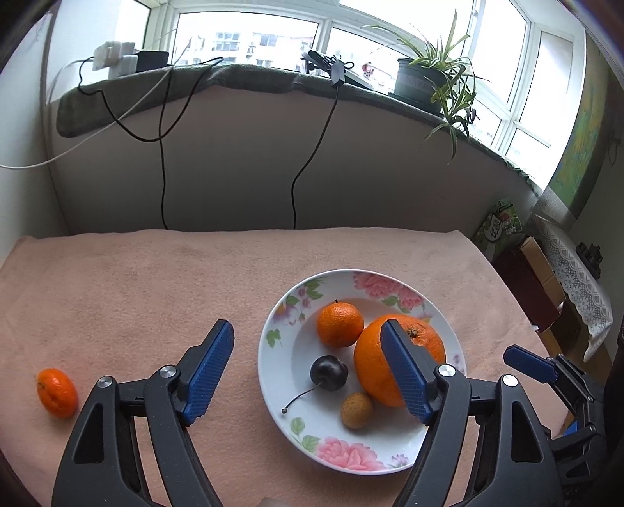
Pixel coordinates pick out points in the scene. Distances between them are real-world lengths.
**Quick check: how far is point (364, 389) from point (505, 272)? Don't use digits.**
Thirty-one inches.

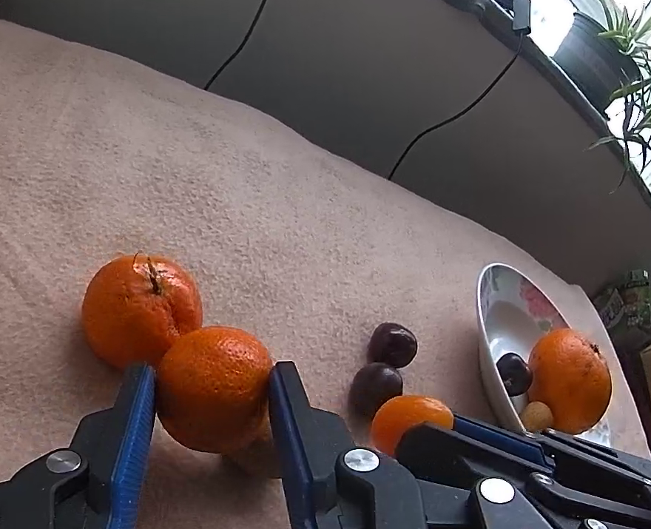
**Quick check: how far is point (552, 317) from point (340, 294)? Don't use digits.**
Nine inches.

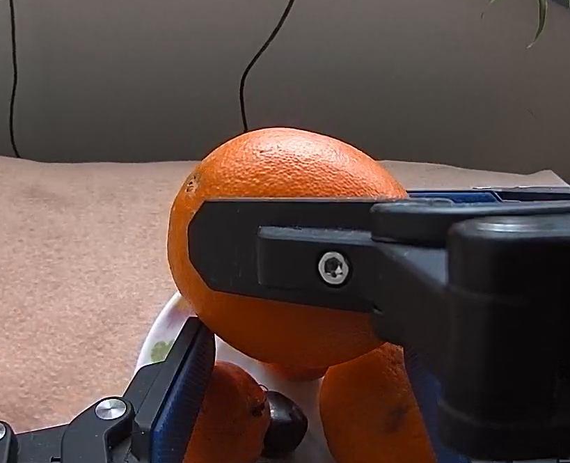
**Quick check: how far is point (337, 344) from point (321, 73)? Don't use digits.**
Fourteen inches.

